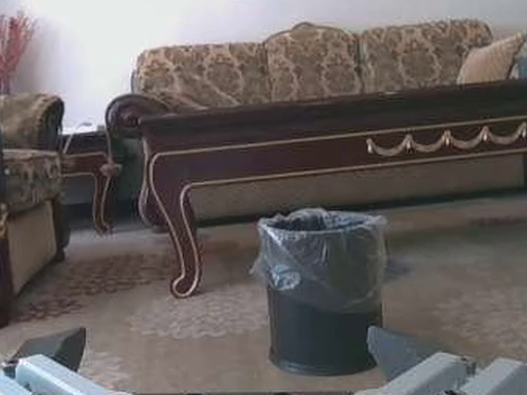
the bin width (mm) = 203
lens-to-bin distance (mm) = 1076
